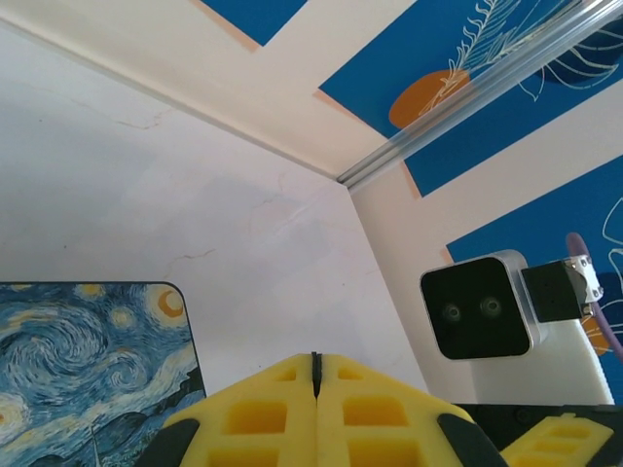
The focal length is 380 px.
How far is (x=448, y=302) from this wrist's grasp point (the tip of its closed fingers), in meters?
0.10

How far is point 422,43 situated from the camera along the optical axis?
607mm

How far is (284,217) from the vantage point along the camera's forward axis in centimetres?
59.3

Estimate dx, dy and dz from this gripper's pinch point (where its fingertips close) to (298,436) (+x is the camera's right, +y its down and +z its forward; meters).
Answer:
(-0.004, -0.004, -0.036)

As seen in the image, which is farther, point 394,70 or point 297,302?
point 394,70

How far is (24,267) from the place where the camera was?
0.28 metres

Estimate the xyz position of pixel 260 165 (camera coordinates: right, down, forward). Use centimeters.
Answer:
(-8.3, -10.8, 61.5)

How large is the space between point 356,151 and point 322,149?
8.7 centimetres

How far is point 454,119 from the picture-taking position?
76.6cm

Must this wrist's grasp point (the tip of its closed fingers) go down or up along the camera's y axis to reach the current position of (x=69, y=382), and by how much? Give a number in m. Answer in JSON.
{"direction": "down", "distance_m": 0.045}

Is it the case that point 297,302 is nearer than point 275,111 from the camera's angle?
Yes

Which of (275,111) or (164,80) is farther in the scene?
(275,111)

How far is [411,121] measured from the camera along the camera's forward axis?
0.78m

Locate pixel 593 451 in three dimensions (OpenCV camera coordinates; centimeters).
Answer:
(7.2, 5.6, 9.8)

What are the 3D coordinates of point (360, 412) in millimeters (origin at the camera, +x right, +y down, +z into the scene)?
(9, 33, 71)

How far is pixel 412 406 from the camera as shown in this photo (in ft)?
0.22

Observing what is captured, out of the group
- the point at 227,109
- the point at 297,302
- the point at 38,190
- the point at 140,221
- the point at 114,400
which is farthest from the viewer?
the point at 227,109

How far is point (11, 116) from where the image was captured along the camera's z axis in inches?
13.12

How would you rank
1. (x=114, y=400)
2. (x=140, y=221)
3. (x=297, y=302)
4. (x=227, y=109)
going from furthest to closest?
(x=227, y=109)
(x=297, y=302)
(x=140, y=221)
(x=114, y=400)

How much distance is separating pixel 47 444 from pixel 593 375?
242 millimetres

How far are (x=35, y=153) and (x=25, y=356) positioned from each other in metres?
0.22

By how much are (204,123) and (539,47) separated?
0.59 m

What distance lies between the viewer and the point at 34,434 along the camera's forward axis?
0.18 m

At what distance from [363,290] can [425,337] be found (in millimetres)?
170

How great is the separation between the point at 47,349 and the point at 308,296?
364 mm

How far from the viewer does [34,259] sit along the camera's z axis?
290mm

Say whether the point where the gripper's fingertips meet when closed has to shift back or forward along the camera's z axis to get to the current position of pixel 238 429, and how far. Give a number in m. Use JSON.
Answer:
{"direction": "back", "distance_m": 0.027}
